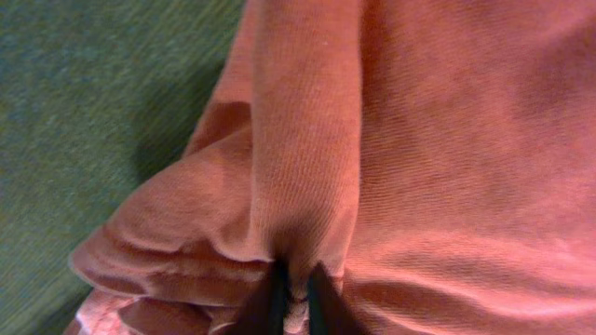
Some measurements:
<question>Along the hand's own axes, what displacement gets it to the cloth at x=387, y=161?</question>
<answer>right: 25 mm, then up: 38 mm, then forward: 4 mm</answer>
